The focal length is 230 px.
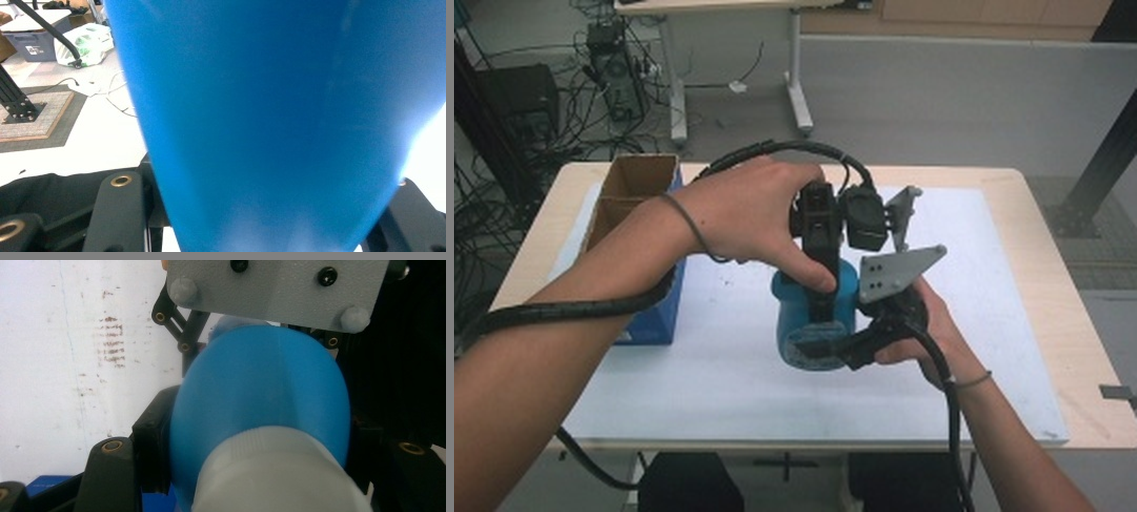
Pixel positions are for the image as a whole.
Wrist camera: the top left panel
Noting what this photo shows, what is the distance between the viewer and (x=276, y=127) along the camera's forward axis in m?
0.047

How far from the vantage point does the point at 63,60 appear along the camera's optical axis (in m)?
2.473

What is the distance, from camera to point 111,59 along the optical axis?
2.519 m

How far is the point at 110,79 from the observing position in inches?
85.85

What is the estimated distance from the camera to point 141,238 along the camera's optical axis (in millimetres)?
57

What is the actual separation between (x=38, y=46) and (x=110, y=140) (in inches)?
73.53

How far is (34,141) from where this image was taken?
63.56 inches

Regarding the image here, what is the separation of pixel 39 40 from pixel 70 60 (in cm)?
37.3

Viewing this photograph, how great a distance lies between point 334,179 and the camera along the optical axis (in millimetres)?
54

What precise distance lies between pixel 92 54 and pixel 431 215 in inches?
119.71

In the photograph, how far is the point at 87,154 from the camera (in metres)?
1.460

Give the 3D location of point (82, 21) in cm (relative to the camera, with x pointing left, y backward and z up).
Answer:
(188.9, -305.9, 140.9)

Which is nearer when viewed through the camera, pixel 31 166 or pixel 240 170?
pixel 240 170

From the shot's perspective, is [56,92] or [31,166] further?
[56,92]

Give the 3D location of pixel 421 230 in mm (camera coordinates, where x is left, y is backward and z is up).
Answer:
(-52, -59, -27)

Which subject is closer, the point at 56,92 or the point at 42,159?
the point at 42,159

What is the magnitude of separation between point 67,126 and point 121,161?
2.229 ft
